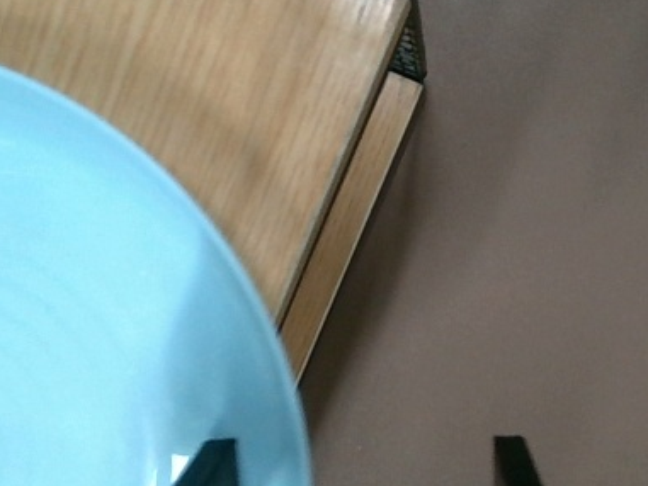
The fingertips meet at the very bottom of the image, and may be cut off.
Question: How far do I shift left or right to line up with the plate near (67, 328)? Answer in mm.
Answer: left 65

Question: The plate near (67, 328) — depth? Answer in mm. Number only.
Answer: 145

